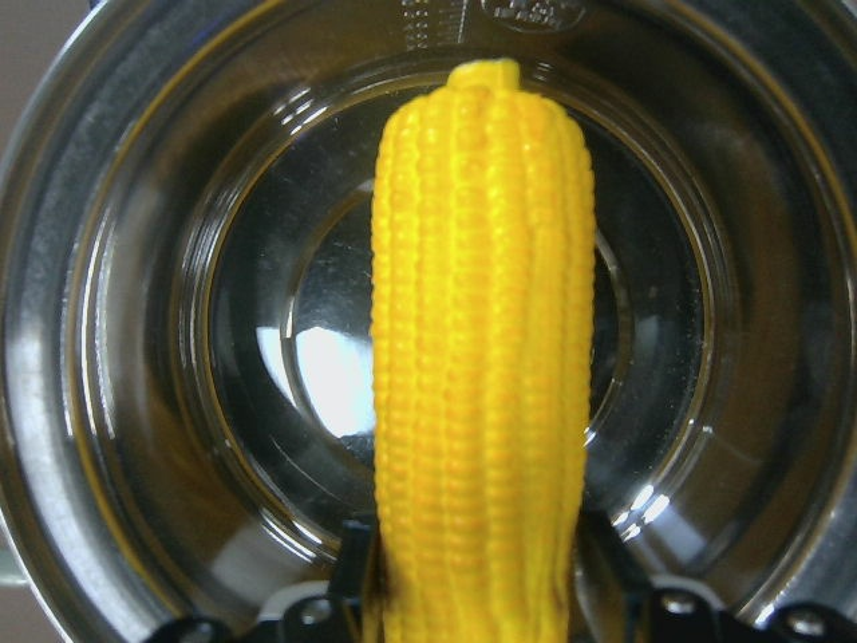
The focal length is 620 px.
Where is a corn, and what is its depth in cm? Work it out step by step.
Position in the image: (484, 220)
Opposite edges: (373, 350), (588, 353)
Size in the image = √((588 − 373)² + (353 − 350)²) = 215 px
Physical size ≈ 4.9 cm
Distance from the camera = focal length × physical size ÷ size in the image = 620 × 4.9 ÷ 215 = 14.1 cm
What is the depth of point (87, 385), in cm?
17.2
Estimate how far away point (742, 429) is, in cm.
19.7
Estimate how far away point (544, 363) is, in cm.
13.4
